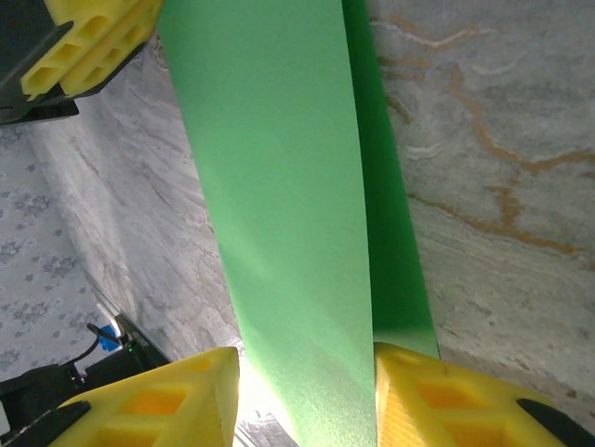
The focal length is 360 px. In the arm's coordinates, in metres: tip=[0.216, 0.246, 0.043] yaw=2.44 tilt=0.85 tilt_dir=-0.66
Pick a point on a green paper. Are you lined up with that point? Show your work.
Green paper: pixel (261, 69)
Going straight down, the gripper lands at: (363, 318)
Gap right in the picture ≈ -0.044 m
Gap up in the picture ≈ 0.066 m
Picture right, in the arm's axes = (cos(yaw), sin(yaw)) = (cos(2.44), sin(2.44)) = (-0.764, 0.645)
Picture up, in the arm's axes = (-sin(yaw), cos(yaw)) = (-0.645, -0.764)
Move = gap right × picture right + gap up × picture up = -0.044 × (-0.764, 0.645) + 0.066 × (-0.645, -0.764) = (-0.009, -0.079) m
Goal = tip + move = (0.216, 0.246) + (-0.009, -0.079) = (0.207, 0.167) m
Length of the move = √((-0.009)² + (-0.079)²) = 0.080 m
Lined up (within 0.02 m)? 0.080 ≥ 0.02, so no
